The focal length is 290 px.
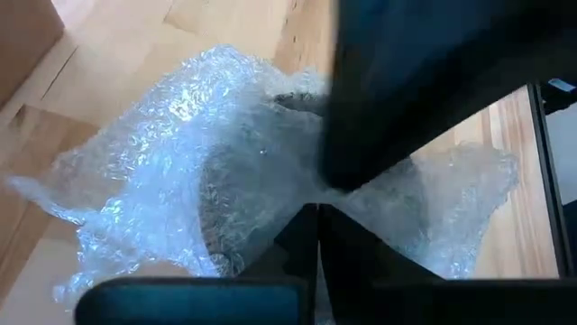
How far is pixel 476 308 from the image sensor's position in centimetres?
3.6

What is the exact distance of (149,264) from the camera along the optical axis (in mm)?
123

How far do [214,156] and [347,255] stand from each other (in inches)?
3.12

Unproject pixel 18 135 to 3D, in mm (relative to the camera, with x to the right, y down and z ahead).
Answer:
(-150, -16, 159)

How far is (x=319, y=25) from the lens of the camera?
0.814 feet

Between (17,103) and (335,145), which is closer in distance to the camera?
(335,145)

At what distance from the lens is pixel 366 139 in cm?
8.2

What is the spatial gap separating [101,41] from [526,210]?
0.355 m

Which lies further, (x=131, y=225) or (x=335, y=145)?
(x=131, y=225)

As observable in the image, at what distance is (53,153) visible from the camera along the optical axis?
0.159 meters

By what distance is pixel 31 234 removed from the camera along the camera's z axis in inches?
5.80

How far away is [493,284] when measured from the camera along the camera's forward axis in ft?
0.114

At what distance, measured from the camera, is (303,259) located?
6.5 cm

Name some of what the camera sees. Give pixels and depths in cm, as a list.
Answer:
- wrap (181, 171): 12.8 cm

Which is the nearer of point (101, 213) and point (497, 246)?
point (101, 213)

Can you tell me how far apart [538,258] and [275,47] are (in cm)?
27.2

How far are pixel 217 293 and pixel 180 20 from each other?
0.227 metres

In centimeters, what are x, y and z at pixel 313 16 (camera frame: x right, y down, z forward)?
(1.9, -12.8, 25.0)
